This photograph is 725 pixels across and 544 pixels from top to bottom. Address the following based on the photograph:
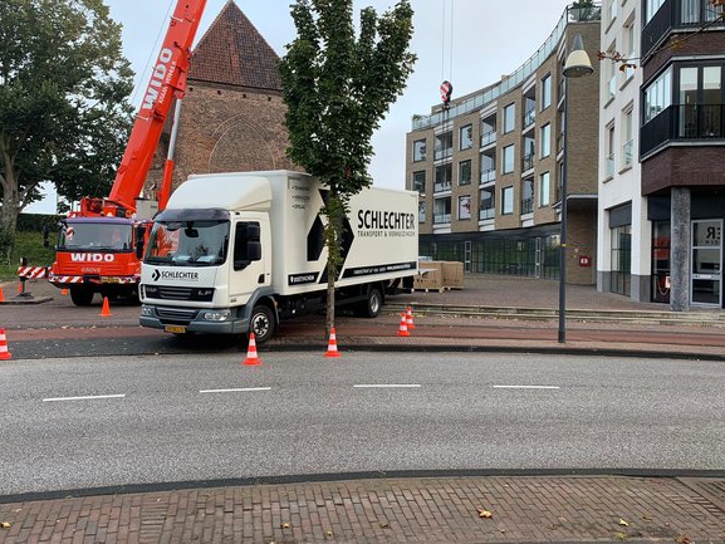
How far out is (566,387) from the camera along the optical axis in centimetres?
927

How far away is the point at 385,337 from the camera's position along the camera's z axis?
1411 cm

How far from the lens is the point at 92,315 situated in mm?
17172

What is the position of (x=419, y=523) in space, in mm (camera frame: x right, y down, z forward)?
(372, 1659, 4095)

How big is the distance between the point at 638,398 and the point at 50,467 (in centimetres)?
728

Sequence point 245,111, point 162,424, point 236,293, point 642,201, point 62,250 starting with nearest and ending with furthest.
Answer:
point 162,424 < point 236,293 < point 62,250 < point 642,201 < point 245,111

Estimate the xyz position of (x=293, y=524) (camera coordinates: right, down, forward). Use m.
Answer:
(-0.46, 1.66, 4.05)

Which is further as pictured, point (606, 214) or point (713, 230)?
point (606, 214)

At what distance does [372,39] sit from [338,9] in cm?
99

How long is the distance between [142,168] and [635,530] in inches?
792

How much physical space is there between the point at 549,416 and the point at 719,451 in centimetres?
177

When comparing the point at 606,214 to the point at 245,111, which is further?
the point at 245,111

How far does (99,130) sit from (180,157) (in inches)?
350

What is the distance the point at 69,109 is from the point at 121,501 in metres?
42.1

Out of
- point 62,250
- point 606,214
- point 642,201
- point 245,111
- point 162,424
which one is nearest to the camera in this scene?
point 162,424

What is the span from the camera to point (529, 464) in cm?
556

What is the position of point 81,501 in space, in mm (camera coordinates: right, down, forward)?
(-2049, 1674, 4441)

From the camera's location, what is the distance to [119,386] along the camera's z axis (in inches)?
341

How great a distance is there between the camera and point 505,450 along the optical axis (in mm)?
5961

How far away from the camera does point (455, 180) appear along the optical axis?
55.4m

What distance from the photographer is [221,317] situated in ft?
37.5

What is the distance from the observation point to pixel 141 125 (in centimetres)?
2102

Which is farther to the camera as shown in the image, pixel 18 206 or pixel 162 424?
pixel 18 206
